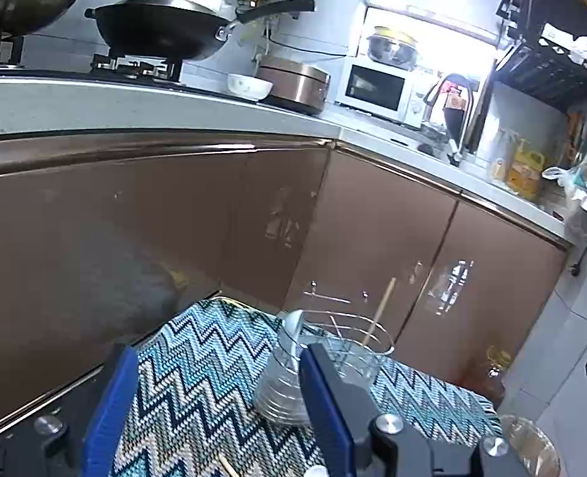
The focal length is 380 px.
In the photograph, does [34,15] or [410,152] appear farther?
[410,152]

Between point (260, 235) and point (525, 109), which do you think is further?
point (525, 109)

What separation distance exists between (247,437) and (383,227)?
0.954m

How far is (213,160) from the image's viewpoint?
1.844 feet

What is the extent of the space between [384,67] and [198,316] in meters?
1.483

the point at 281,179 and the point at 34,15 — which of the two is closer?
the point at 34,15

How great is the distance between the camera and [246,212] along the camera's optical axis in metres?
0.759

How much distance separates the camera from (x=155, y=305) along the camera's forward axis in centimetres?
56.2

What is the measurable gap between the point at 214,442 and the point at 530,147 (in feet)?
5.566

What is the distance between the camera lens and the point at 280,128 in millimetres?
741

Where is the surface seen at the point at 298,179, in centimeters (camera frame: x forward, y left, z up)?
(101.1, -1.5, 15.9)

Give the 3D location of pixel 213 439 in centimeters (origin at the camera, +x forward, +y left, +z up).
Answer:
(38.3, 8.4, -23.2)

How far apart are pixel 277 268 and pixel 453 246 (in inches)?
23.13

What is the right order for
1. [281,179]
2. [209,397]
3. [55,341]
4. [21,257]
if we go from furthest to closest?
[281,179] > [209,397] > [55,341] > [21,257]

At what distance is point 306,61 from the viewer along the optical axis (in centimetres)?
171.8

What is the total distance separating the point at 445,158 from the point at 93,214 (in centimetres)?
148.0

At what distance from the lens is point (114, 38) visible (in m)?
0.647

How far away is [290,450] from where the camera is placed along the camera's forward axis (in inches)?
15.92

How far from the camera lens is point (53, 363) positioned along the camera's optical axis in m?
0.375

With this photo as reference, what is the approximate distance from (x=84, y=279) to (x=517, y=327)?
1.313m

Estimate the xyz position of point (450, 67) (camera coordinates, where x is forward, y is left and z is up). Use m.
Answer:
(1.562, -0.780, 0.801)

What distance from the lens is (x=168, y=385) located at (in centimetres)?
43.7

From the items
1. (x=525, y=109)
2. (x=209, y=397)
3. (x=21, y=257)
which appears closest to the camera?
(x=21, y=257)
